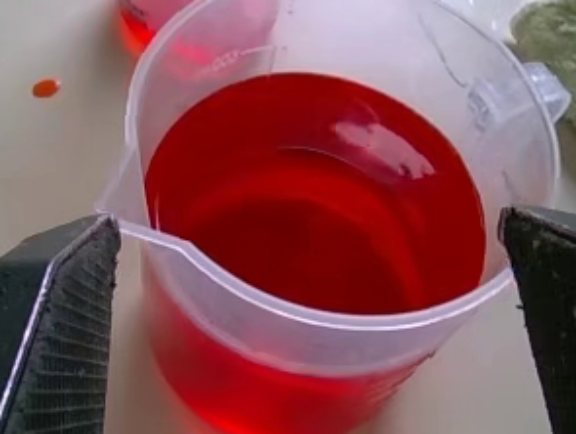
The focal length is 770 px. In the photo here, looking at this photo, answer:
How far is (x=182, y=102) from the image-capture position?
0.627 feet

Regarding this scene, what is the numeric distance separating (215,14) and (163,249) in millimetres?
64

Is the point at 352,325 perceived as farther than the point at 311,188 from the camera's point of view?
No

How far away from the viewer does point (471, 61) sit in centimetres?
18.4

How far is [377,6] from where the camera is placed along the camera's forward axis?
181mm

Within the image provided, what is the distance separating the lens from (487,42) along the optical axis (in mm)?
180

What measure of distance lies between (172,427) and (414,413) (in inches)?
3.08

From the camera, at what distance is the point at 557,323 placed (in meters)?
0.089

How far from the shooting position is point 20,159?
0.911ft

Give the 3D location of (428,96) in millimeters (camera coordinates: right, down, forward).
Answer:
(34, -29, 193)

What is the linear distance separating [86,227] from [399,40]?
0.380ft

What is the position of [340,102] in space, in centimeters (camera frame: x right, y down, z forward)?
(1.3, -3.0, 20.6)

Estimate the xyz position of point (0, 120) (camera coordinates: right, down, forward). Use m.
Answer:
(-0.109, -0.036, 0.285)

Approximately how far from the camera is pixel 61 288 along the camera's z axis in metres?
0.076

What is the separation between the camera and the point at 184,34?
180 millimetres

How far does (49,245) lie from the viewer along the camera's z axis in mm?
84

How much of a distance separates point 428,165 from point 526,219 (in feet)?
0.341

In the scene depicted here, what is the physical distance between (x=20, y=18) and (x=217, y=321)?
0.204m

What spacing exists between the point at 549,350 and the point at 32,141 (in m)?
0.232
